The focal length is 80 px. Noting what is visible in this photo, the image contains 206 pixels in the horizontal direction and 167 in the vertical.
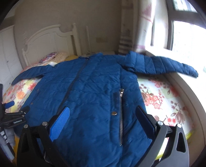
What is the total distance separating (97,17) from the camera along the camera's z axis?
926mm

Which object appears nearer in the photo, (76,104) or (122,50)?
(76,104)

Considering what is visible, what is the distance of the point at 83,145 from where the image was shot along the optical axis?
14.4 centimetres

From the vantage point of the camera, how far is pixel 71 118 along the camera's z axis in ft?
0.674

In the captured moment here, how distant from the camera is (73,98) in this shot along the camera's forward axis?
26.5 cm

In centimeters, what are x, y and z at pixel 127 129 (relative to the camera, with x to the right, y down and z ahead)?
(6.2, 11.4, 17.6)

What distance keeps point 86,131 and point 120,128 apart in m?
0.086

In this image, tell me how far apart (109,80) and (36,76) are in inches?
18.45

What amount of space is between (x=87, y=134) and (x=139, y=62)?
377 mm

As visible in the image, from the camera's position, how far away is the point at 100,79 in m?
0.344

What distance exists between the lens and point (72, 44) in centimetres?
117.8

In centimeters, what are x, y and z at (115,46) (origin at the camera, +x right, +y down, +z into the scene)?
(21.3, -65.5, 122.8)

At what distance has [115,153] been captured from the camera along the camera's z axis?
0.424 ft

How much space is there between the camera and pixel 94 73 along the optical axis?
0.373 m

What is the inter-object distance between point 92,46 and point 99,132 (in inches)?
52.07

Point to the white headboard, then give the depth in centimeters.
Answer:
[51, 38], 106.3 centimeters

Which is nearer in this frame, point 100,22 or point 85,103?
point 85,103

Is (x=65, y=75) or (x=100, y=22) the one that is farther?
(x=100, y=22)
